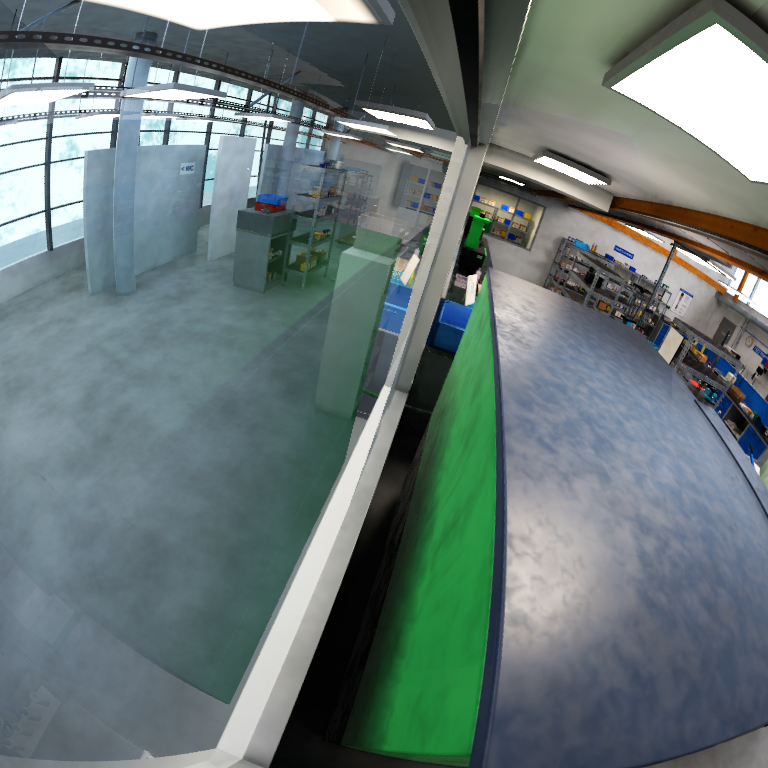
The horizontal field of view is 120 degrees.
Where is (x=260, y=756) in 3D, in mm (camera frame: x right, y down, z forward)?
(-228, 688, 396)

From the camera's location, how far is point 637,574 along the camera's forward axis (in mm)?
420

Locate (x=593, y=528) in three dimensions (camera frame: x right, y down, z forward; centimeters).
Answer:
(33.6, 23.2, 49.0)

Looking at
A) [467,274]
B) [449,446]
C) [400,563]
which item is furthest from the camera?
[467,274]

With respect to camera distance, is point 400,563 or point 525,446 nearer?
point 525,446

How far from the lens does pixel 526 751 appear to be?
0.21 metres

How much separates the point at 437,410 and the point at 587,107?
67.99 inches

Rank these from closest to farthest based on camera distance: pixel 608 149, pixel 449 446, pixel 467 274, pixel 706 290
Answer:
pixel 449 446 → pixel 608 149 → pixel 467 274 → pixel 706 290

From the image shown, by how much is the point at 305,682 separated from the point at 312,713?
0.18 metres

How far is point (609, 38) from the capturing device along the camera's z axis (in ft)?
1.54

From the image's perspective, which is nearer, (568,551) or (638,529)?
(568,551)

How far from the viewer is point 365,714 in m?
0.70

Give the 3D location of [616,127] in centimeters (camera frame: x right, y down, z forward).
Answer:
(100.7, -111.1, 108.4)

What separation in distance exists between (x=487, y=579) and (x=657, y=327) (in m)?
11.48

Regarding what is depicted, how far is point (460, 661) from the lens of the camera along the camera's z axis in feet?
1.26

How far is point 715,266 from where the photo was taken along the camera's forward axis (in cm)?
324.2

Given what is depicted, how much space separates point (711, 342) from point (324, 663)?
421.9 centimetres

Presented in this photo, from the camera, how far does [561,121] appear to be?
1385mm

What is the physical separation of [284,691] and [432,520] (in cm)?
62.5

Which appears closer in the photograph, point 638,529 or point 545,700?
point 545,700

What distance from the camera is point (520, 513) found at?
49.2 cm

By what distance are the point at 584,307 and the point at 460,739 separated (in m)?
1.95

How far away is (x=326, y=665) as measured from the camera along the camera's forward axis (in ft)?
5.07
